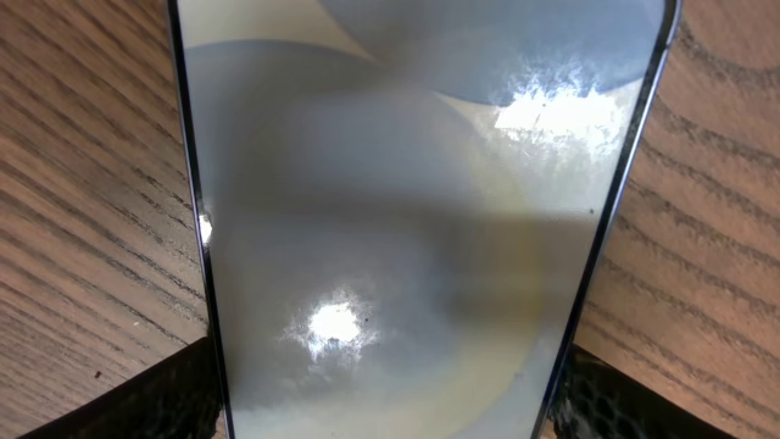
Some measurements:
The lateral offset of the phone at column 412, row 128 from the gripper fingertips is 0.5 centimetres to the right.
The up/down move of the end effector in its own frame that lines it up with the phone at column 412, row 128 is 5.6 centimetres up.
